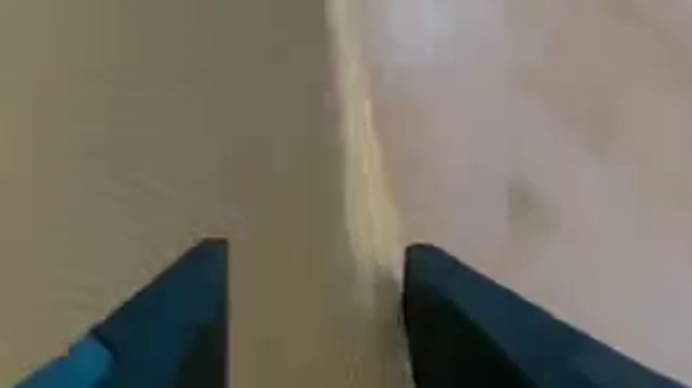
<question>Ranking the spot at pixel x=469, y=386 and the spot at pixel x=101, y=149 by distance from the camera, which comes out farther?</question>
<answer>spot at pixel x=101, y=149</answer>
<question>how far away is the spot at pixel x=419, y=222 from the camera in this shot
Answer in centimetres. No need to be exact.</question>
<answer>22</answer>
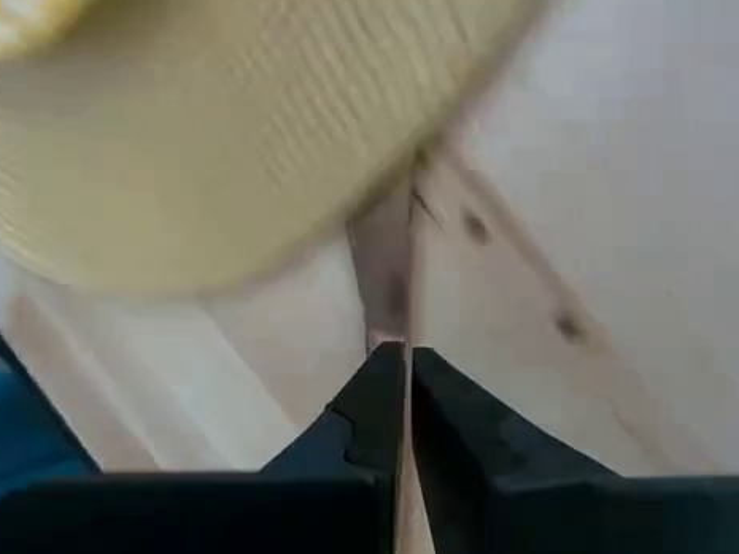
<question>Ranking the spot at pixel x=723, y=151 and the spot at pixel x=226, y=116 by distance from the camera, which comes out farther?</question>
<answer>spot at pixel x=226, y=116</answer>
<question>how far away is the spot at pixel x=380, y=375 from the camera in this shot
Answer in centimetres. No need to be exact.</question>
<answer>9</answer>
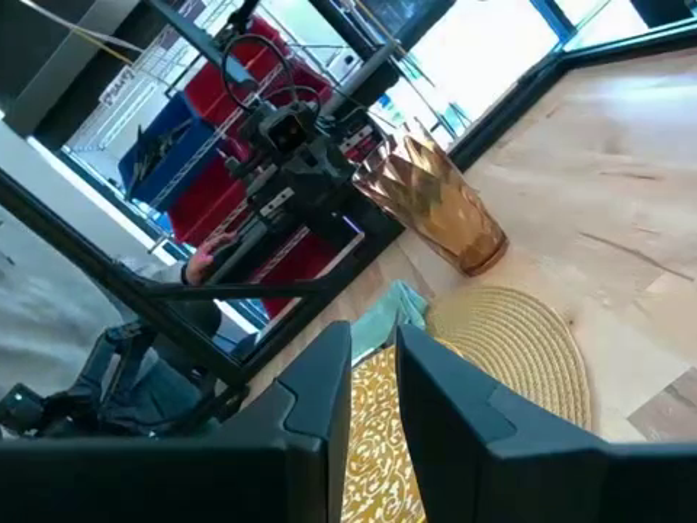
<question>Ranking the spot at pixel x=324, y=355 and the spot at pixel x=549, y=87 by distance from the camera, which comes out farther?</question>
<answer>spot at pixel x=549, y=87</answer>
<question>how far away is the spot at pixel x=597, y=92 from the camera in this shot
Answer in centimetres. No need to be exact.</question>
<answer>59</answer>
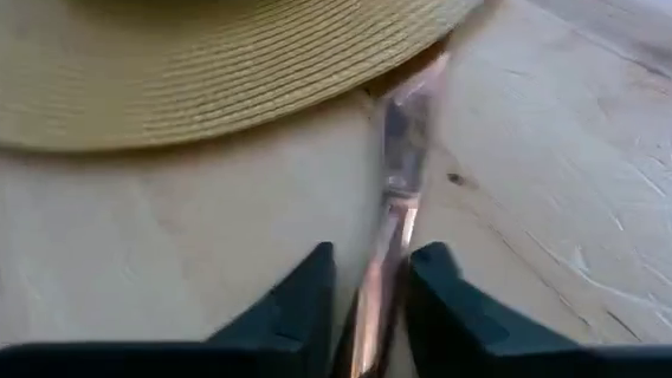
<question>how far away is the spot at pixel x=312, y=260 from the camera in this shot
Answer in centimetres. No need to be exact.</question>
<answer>9</answer>
